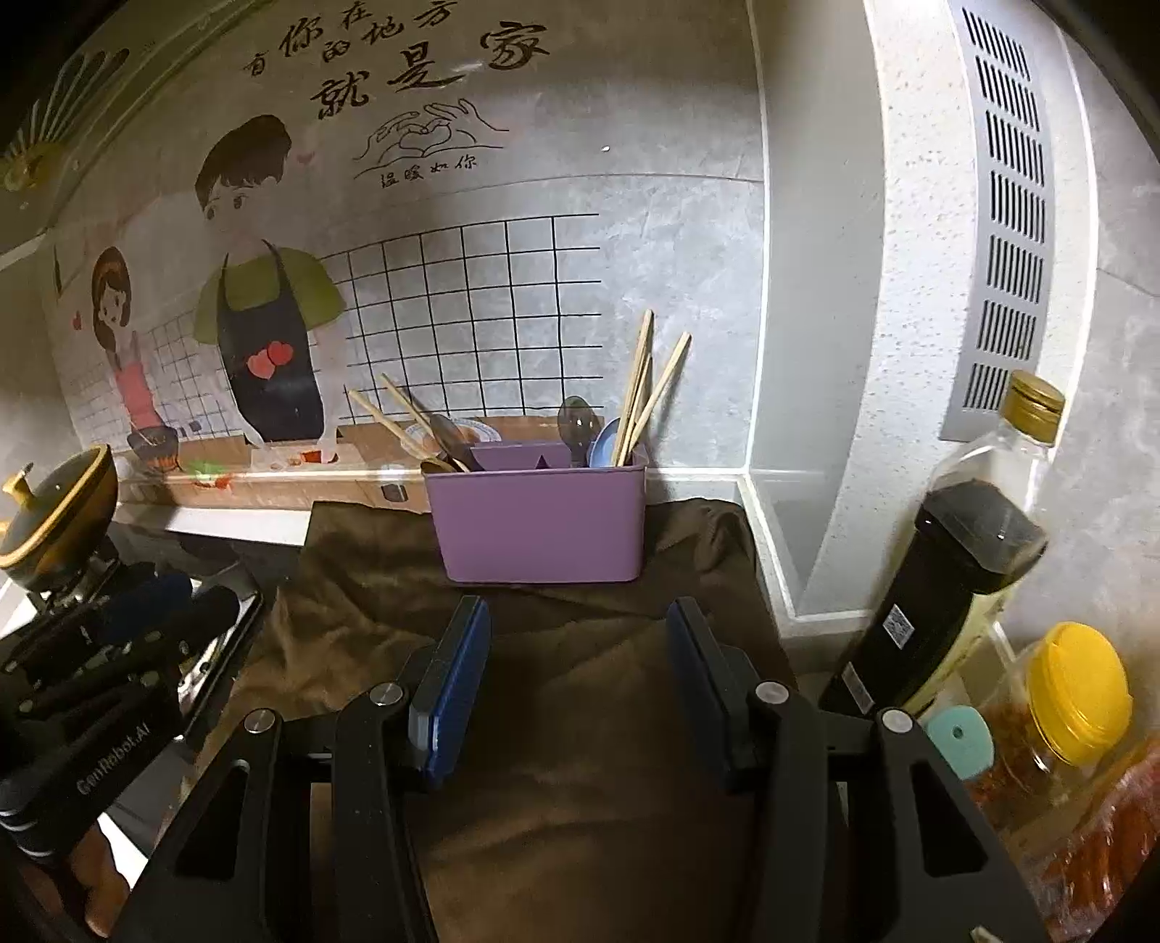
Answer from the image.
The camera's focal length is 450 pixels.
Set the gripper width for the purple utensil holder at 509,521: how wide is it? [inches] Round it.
roughly 7 inches
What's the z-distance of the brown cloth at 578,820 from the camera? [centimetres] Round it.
roughly 23 centimetres
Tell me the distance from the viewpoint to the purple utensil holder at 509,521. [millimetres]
roughly 367 millimetres
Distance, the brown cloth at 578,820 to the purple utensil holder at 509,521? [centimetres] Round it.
roughly 24 centimetres
